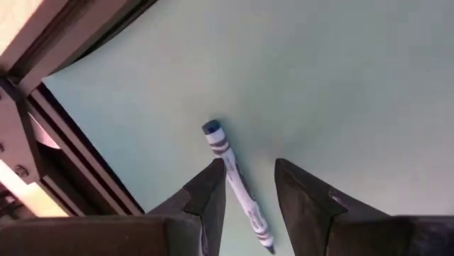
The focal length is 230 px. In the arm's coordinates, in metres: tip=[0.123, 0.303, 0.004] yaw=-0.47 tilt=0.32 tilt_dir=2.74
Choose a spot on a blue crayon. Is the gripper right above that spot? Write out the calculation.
Blue crayon: at (236, 186)
Where the gripper would land: (251, 168)
Gap right in the picture ≈ -0.006 m
Gap up in the picture ≈ -0.010 m
Picture right, in the arm's axes = (cos(yaw), sin(yaw)) = (cos(-0.47), sin(-0.47)) = (0.892, -0.453)
Picture up, in the arm's axes = (-sin(yaw), cos(yaw)) = (0.453, 0.892)
Move = gap right × picture right + gap up × picture up = -0.006 × (0.892, -0.453) + (-0.010) × (0.453, 0.892) = (-0.010, -0.006) m
Target = tip + move = (0.123, 0.303) + (-0.010, -0.006) = (0.113, 0.297) m
Distance to move = √((-0.010)² + (-0.006)²) = 0.012 m
Lined up (within 0.02 m)? 0.012 < 0.02, so yes
